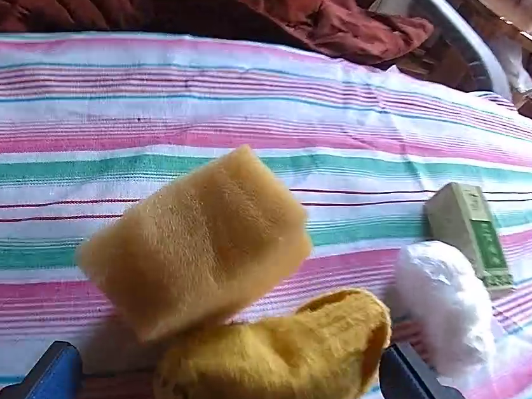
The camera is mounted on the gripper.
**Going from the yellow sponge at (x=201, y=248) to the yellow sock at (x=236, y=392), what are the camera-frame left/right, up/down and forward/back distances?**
Right 1.0 cm, down 3.9 cm, back 1.0 cm.

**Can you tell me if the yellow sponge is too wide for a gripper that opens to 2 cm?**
Yes.

